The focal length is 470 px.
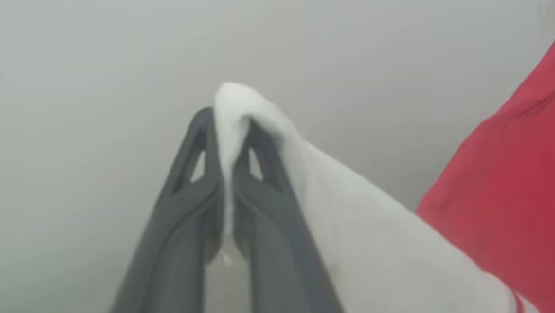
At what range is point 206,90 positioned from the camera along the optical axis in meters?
0.540

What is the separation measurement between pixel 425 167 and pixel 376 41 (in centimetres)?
23.5

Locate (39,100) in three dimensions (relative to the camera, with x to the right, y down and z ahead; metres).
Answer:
(-0.254, -0.059, 0.474)

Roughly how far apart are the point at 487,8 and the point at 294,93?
1.001ft

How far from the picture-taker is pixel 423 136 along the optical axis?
27.72 inches

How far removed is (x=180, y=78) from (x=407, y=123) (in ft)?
1.121

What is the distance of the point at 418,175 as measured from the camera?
2.410 feet

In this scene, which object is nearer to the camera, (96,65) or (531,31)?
(96,65)

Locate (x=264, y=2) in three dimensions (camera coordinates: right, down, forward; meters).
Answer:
(-0.014, -0.178, 0.517)

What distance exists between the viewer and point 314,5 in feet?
1.775

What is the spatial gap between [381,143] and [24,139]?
466 millimetres

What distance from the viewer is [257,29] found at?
1.735 feet

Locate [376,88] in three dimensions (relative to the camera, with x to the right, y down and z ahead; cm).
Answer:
(13.5, -9.3, 63.2)

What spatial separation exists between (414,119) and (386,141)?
51 mm

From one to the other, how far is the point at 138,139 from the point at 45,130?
102mm

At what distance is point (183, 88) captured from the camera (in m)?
0.528

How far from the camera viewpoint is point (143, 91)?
512 mm

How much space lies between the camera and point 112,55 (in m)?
0.480

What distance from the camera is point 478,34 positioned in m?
0.655
